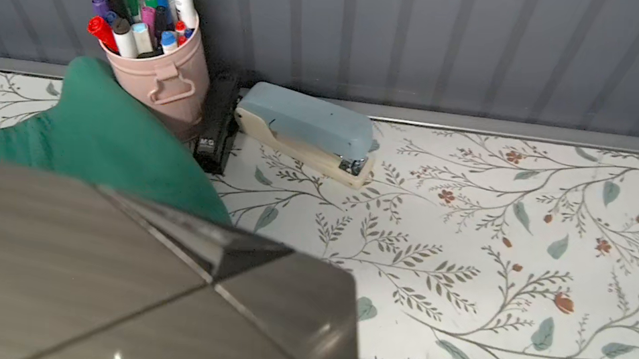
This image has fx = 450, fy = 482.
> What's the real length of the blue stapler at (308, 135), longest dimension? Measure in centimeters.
roughly 15 cm
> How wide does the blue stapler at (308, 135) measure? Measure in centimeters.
roughly 7 cm
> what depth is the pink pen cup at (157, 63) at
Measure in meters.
roughly 0.41 m
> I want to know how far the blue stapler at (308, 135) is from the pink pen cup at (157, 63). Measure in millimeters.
roughly 153 mm
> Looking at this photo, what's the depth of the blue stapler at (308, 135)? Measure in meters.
roughly 0.44 m
